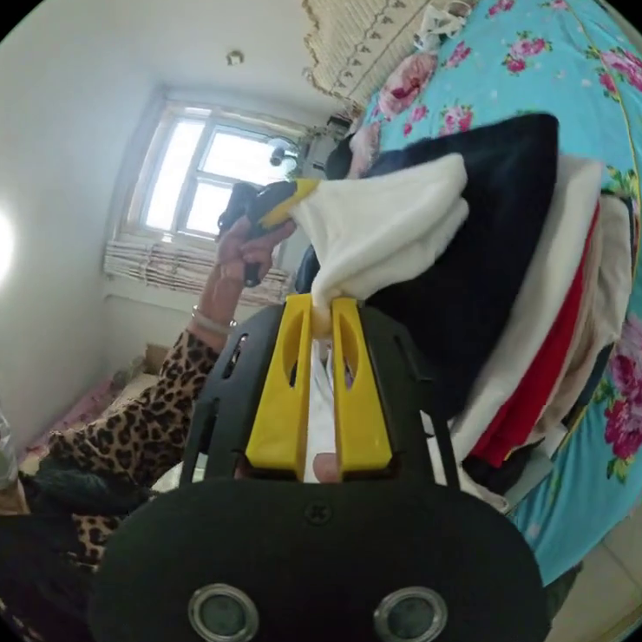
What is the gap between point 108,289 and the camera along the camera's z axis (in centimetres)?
221.1

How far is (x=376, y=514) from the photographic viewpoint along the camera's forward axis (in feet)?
0.138

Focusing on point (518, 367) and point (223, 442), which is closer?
point (223, 442)

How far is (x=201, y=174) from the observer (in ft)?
7.645

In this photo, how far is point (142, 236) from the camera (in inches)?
88.70

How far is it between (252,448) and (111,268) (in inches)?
125.13

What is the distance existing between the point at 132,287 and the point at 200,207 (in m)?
1.205

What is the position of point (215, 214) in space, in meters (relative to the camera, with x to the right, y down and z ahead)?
(-1.213, -1.229, 2.519)

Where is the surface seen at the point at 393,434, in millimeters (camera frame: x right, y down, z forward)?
(21, 32, 64)

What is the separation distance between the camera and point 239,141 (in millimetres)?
2310

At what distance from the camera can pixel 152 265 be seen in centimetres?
223.5

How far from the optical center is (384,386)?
0.250 feet

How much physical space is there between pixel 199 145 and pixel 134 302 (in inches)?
77.74

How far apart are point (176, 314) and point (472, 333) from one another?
2.953 metres

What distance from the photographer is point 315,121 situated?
212.7cm

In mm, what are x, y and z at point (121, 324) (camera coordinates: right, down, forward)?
(-2424, 22, 2374)

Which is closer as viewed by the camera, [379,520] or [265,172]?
[379,520]

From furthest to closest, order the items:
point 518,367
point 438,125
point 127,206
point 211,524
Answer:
point 127,206 > point 438,125 > point 518,367 > point 211,524

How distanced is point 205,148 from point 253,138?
57.6 cm

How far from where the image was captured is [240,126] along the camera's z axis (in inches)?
86.03

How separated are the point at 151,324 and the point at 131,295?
421 mm

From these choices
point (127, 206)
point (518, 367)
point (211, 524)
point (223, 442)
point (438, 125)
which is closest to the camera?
point (211, 524)

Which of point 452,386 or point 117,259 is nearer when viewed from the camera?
point 452,386
